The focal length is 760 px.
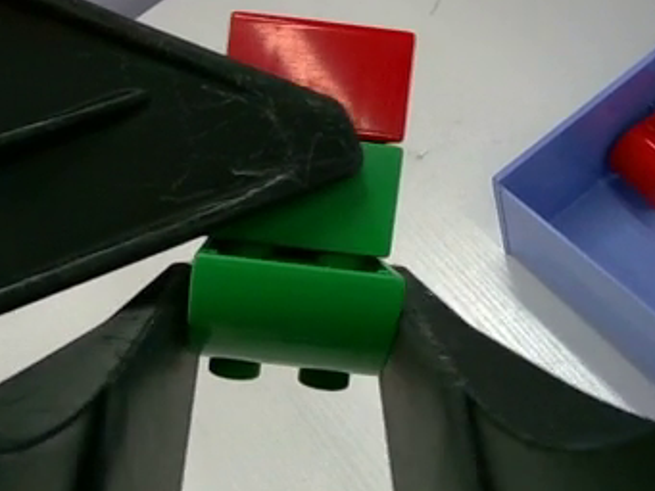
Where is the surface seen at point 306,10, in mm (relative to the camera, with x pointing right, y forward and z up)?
(-16, 574, 183)

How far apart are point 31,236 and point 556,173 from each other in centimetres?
33.3

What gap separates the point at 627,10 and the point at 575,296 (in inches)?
8.74

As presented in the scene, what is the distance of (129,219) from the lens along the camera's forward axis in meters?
0.114

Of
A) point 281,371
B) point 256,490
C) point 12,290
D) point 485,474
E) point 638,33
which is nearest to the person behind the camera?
point 485,474

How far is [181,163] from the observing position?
0.378ft

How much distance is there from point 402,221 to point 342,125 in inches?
13.45

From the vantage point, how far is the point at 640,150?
399 mm

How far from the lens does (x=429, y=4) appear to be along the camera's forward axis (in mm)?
545

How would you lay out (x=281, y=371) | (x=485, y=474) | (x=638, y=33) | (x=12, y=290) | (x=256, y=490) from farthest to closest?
(x=638, y=33) → (x=281, y=371) → (x=256, y=490) → (x=12, y=290) → (x=485, y=474)

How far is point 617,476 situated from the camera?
0.045 meters

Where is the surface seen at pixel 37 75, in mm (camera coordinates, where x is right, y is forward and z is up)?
(-44, 111, 26)

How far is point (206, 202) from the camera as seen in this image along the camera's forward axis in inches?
4.59

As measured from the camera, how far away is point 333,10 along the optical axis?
0.567m

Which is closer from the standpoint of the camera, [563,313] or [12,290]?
[12,290]

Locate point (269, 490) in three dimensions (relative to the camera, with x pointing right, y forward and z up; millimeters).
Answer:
(-30, 401, -125)

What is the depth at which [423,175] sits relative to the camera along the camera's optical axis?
18.59 inches

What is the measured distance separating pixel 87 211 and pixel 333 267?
0.040m

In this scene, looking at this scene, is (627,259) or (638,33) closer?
(627,259)

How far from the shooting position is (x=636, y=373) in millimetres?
386

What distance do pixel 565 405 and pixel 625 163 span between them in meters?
0.359

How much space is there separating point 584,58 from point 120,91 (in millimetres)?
434

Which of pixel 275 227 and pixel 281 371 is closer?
pixel 275 227
